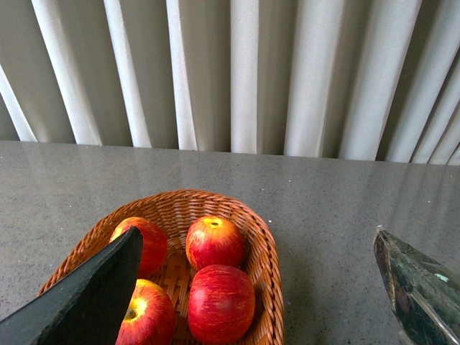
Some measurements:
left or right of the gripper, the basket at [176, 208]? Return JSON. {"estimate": "left"}
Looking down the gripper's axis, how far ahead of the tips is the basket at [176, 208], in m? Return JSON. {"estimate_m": 0.273}
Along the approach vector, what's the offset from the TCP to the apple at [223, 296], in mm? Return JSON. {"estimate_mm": 91}
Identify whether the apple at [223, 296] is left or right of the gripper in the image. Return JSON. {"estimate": "left"}
